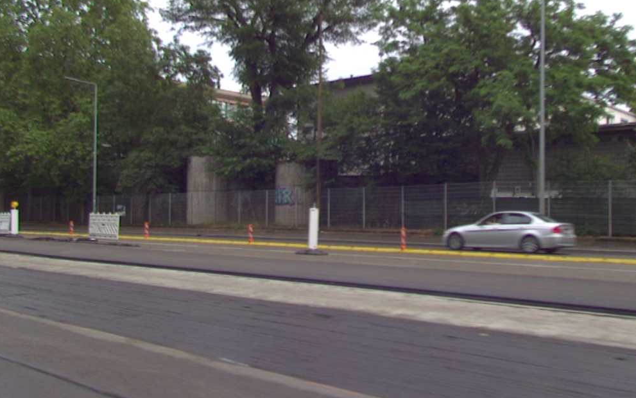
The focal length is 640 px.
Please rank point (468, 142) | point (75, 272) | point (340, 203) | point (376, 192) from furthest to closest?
1. point (340, 203)
2. point (376, 192)
3. point (468, 142)
4. point (75, 272)

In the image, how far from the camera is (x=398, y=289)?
10745 mm

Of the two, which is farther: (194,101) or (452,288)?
(194,101)

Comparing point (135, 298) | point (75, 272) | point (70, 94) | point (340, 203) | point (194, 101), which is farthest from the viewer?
point (194, 101)

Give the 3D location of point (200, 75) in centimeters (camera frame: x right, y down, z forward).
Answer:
(-928, -953, 5102)

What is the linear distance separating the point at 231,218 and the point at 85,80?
21313mm

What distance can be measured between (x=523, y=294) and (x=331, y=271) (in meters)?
4.81

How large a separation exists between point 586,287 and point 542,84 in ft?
57.7

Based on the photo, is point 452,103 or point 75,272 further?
point 452,103

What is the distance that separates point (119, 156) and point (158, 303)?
44.7m

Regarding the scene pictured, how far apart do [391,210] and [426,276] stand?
25.2m

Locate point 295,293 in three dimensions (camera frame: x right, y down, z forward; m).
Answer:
(-0.39, 1.61, 11.25)

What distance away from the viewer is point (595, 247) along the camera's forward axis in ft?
64.3

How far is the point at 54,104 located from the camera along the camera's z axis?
2344 inches

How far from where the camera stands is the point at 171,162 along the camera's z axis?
45877 millimetres

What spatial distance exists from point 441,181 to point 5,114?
39.1 meters

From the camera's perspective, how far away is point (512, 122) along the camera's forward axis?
1006 inches

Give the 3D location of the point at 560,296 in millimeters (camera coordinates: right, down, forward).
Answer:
(3565, 1397, 9291)

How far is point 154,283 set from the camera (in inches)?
536

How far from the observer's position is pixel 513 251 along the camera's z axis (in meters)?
20.8

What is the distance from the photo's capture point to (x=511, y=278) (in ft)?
36.7

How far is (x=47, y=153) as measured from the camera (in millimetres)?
48615

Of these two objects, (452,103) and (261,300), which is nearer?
(261,300)
